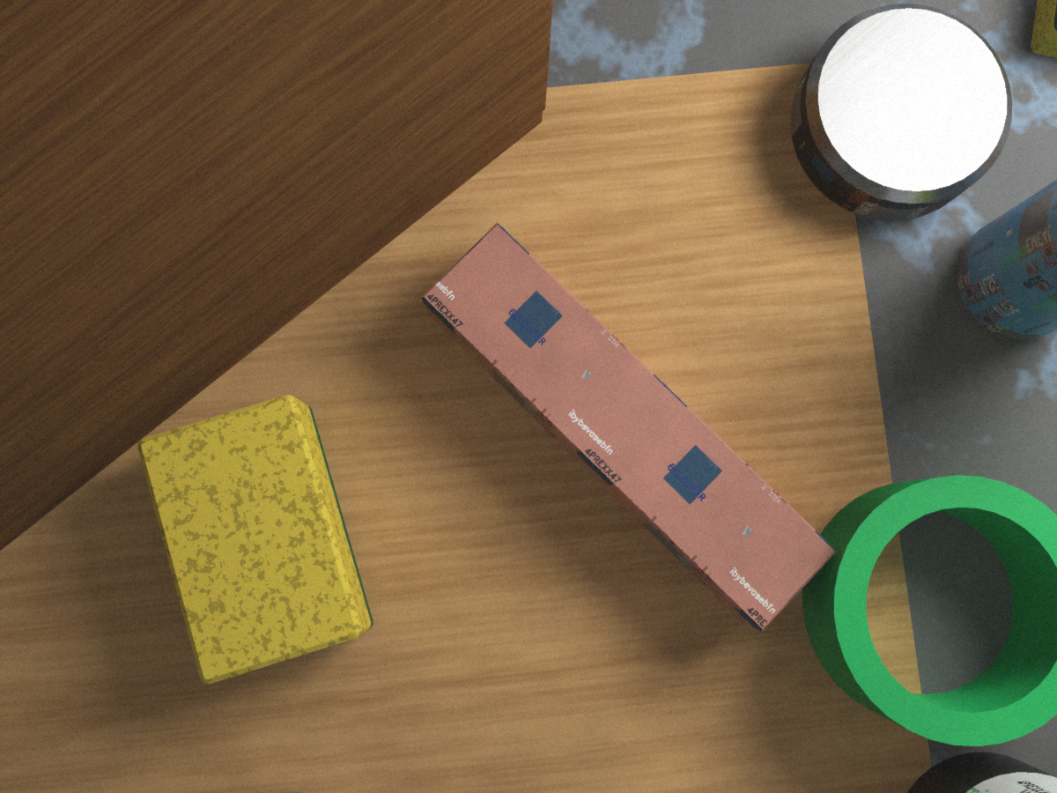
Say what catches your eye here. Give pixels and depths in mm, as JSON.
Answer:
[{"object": "can", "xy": [900, 112], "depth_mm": 465}, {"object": "box", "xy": [627, 428], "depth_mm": 445}]

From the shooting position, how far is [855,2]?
0.507 metres

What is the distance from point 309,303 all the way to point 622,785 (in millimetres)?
238

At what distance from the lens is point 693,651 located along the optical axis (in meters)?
0.474

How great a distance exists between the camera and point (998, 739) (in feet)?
1.391

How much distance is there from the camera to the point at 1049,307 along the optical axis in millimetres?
434

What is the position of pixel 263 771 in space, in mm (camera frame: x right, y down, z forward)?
(-108, 153, 466)

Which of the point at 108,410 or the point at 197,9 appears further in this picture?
the point at 108,410

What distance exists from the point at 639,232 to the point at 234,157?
21.8cm

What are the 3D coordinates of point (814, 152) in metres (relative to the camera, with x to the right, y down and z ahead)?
(0.118, -0.101, 0.473)

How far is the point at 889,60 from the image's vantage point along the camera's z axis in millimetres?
467

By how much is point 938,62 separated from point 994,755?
0.926ft

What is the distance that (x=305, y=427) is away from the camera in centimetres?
44.9

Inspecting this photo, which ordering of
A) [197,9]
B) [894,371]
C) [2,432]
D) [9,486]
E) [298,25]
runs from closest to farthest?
[197,9], [298,25], [2,432], [9,486], [894,371]

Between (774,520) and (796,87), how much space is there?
194mm

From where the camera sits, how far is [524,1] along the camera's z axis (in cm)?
36.9

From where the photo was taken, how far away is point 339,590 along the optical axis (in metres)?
0.437

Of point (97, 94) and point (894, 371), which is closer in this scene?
point (97, 94)
